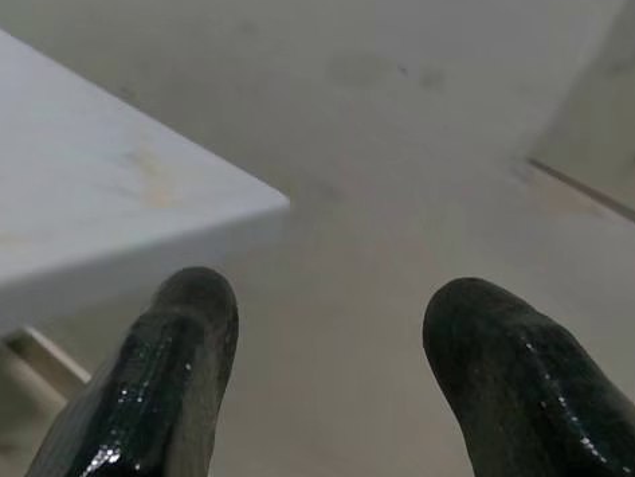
[request] What's the camera's distance to the spot at <622, 226>? Give it in cm. Answer in JSON.
[reply] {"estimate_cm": 63.0}
[request] What depth would a depth sensor at the camera report for the spot at <492, 374>? Give it in cm. Answer in JSON.
[reply] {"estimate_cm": 7.7}
[request] Tell me which of the spot at <454, 406> and the spot at <208, 215> sits nearer to the lens. Answer in JSON.
[reply] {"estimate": "spot at <454, 406>"}
